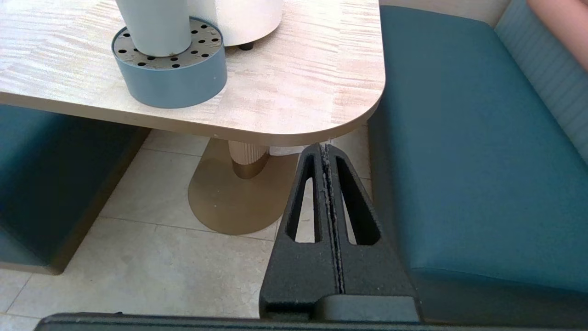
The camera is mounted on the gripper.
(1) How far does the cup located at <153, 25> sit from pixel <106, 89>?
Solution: 11.2 cm
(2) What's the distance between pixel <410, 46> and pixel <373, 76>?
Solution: 82.4 cm
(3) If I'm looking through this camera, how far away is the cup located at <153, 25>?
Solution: 29.0 cm
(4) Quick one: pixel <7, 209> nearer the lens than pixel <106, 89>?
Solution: No
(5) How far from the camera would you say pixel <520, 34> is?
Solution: 114.6 cm
